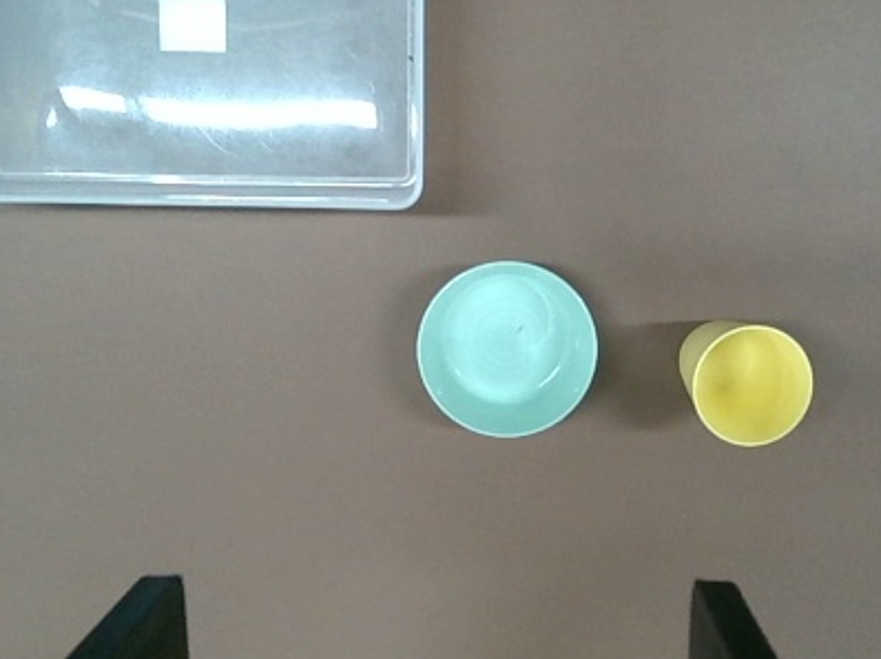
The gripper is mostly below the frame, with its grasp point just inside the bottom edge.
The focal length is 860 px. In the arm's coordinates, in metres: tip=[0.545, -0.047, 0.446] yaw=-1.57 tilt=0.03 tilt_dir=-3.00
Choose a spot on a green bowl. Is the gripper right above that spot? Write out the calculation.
Green bowl: at (508, 343)
Spot straight below the gripper: (474, 324)
Error right in the picture ≈ 0.023 m
Error up in the picture ≈ -0.014 m
Picture right, in the arm's axes = (cos(yaw), sin(yaw)) = (cos(-1.57), sin(-1.57)) = (0.001, -1.000)
Picture up, in the arm's axes = (-sin(yaw), cos(yaw)) = (1.000, 0.001)
Move = error right × picture right + error up × picture up = 0.023 × (0.001, -1.000) + (-0.014) × (1.000, 0.001) = (-0.014, -0.023) m
New position = tip + move = (0.545, -0.047) + (-0.014, -0.023) = (0.531, -0.070) m
Distance to move = √((-0.014)² + (-0.023)²) = 0.027 m
Lined up (within 0.02 m)? 0.027 ≥ 0.02, so no
